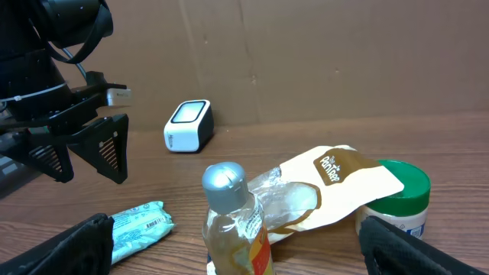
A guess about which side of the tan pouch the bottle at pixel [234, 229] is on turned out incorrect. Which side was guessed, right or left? right
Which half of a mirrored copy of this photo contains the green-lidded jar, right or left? left
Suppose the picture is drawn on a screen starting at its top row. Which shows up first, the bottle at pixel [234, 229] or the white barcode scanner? the white barcode scanner
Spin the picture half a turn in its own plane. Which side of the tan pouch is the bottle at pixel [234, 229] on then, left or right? right
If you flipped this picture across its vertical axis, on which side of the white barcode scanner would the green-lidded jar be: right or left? left
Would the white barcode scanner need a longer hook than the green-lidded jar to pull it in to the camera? yes
